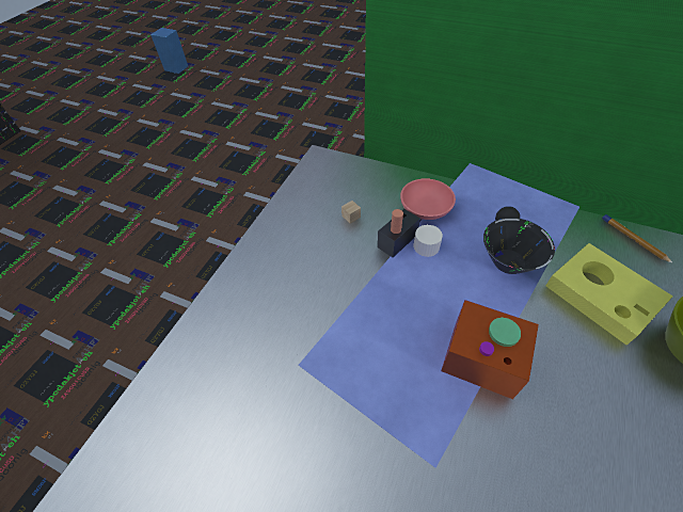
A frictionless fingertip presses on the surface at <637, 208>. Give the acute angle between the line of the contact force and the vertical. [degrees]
90 deg
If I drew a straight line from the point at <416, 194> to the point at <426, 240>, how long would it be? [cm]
14 cm
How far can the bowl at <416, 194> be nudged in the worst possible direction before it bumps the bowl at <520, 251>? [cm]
8 cm
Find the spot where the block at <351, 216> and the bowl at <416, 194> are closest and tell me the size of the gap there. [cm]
7 cm
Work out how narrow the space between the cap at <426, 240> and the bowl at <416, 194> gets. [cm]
2 cm
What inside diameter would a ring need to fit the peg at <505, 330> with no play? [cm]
4 cm
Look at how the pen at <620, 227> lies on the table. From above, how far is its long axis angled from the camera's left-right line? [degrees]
58 deg
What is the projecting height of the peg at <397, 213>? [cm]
4 cm
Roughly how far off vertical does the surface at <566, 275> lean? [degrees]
89 deg
